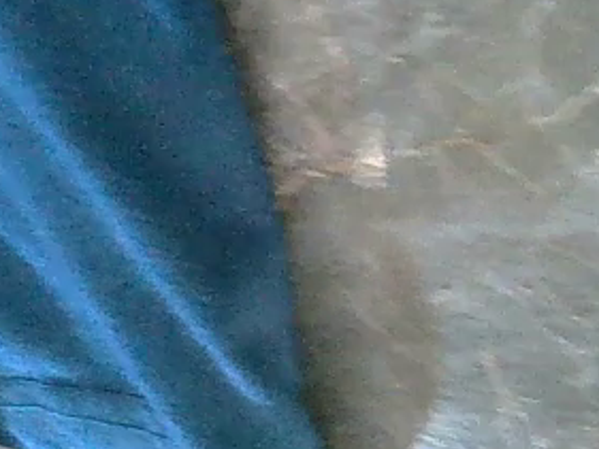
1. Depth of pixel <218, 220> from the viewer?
Roughly 11.0 cm.
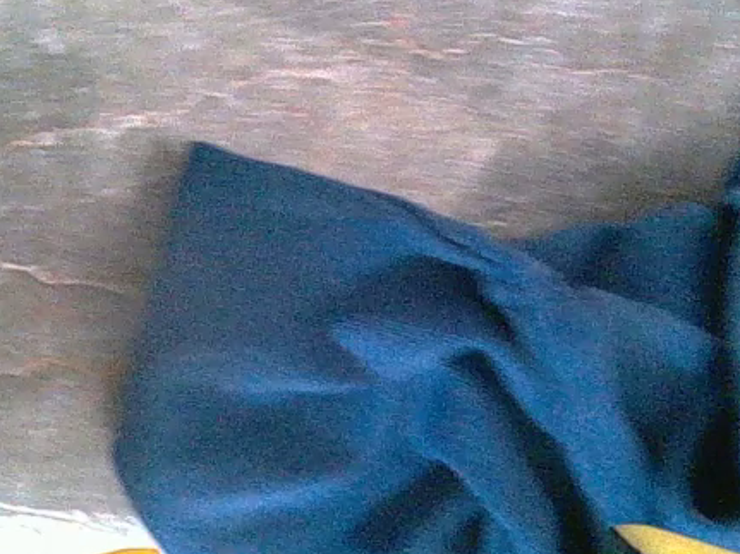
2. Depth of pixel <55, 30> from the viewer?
Roughly 12.3 cm.
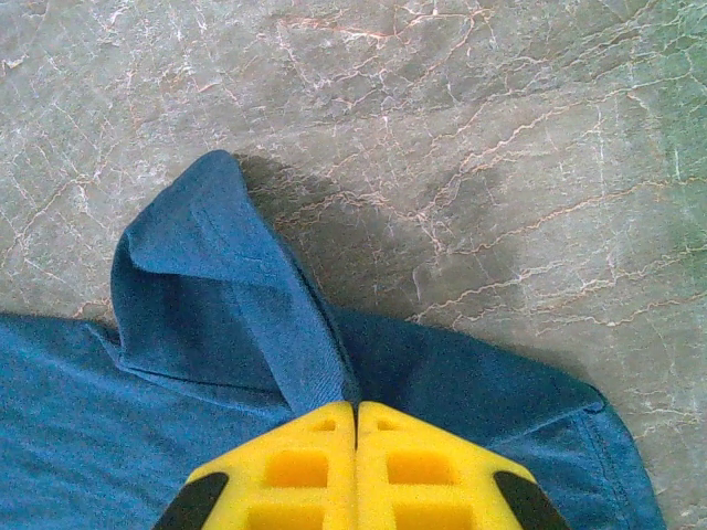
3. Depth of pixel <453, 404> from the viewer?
Roughly 17.3 cm.
